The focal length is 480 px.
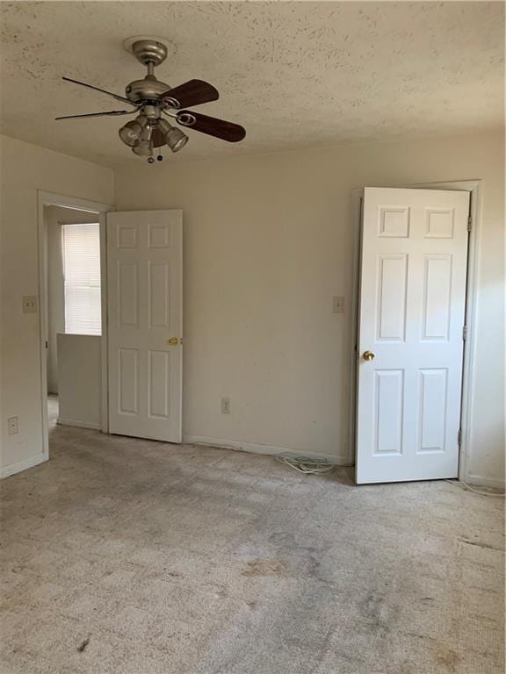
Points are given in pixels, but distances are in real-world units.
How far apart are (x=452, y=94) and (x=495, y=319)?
155 cm

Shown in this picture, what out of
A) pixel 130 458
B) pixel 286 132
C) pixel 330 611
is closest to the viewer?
pixel 330 611

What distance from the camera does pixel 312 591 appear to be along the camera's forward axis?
227cm

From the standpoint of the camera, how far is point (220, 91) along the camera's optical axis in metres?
2.64

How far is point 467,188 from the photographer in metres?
3.39

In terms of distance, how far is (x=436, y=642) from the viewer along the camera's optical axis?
196cm

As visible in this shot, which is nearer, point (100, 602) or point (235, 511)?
point (100, 602)

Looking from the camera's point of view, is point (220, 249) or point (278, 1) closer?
point (278, 1)

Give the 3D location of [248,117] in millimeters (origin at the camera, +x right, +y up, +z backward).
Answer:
(-30, 1385, -3037)

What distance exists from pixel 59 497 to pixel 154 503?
2.18 ft

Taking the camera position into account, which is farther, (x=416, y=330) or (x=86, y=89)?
(x=416, y=330)

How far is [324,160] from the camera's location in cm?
373

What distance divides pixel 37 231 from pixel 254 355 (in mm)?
1977

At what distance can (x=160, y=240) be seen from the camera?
13.9ft

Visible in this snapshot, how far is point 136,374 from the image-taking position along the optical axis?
14.6 ft

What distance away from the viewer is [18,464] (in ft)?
12.1

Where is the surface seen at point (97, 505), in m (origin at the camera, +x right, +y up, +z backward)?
(-1.02, -1.10, -3.14)

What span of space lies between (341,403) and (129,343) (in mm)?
2001

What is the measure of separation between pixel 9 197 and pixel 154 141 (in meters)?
1.77

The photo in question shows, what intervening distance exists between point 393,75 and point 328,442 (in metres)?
2.62

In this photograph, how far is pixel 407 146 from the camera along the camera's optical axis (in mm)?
3520

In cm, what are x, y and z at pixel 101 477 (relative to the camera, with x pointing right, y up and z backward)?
(-113, -105, -359)

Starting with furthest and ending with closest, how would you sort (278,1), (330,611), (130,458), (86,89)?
(130,458) → (86,89) → (330,611) → (278,1)
